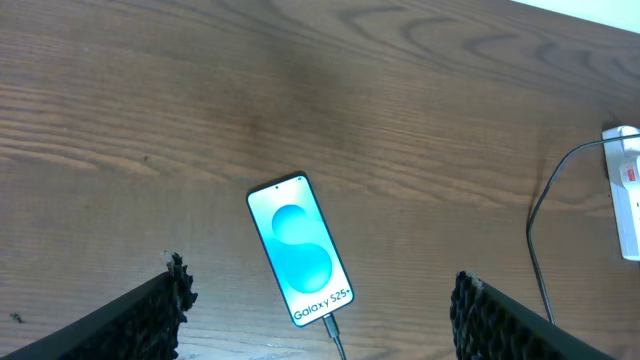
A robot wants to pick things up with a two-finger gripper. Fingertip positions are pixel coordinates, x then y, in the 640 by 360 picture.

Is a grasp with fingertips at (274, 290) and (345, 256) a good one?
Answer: Yes

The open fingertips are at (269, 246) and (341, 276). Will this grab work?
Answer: No

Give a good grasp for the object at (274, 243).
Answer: [[262, 261], [332, 226]]

